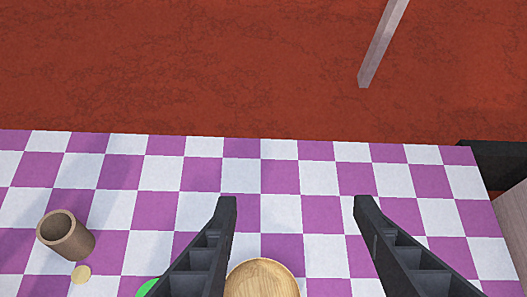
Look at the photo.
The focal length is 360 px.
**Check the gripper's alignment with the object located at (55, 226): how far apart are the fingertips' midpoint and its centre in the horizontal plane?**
22 cm

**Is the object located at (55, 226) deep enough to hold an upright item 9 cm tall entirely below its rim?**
no

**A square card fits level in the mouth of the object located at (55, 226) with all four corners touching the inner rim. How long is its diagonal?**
3 cm

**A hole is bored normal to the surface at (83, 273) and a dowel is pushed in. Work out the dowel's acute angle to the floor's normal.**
0°

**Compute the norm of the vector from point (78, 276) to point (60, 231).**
6 cm

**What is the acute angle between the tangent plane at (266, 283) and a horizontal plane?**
1°

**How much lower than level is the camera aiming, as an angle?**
58°

